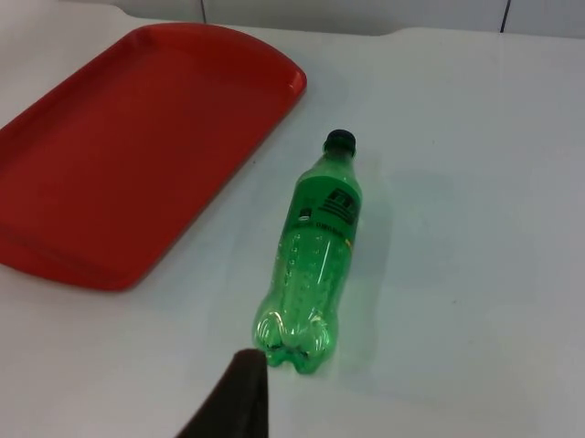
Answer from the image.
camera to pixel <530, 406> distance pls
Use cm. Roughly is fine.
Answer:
Estimated at 40 centimetres.
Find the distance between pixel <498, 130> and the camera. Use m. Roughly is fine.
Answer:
About 0.59 metres from the camera.
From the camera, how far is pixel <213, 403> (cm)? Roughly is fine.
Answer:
Its depth is about 9 centimetres.
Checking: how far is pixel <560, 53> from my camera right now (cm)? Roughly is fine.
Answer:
About 68 centimetres.
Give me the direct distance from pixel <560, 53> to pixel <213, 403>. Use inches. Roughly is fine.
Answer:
My estimate is 28 inches.
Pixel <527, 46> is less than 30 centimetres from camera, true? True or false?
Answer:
False.
